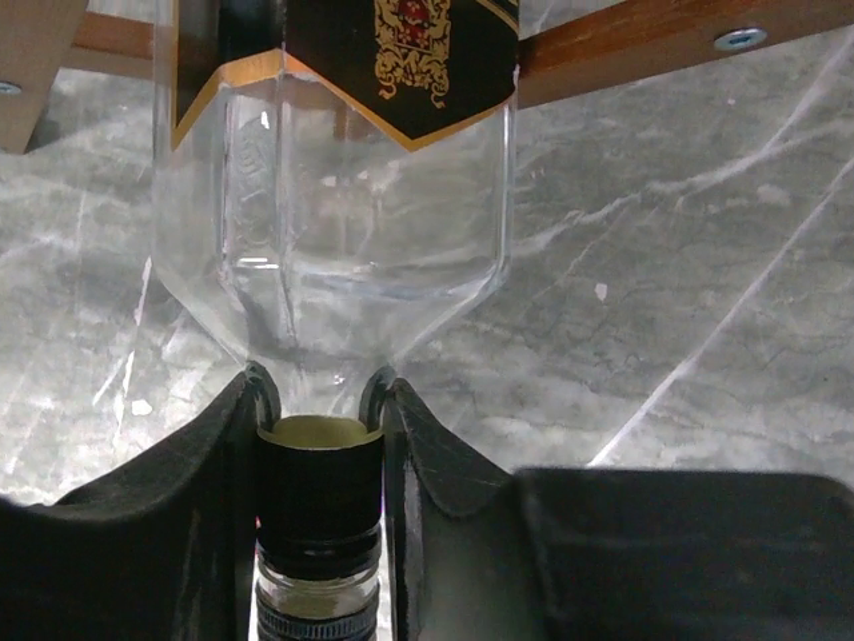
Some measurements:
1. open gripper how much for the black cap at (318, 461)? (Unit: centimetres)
about 2.5 cm
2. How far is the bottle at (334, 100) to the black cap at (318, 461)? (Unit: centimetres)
about 6.8 cm
